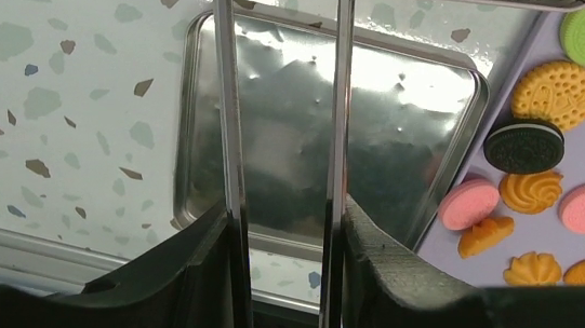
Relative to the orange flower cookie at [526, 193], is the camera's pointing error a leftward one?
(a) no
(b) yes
b
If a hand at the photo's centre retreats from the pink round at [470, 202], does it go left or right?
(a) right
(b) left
b
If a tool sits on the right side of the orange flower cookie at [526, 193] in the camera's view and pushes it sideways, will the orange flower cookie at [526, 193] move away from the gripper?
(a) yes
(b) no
b
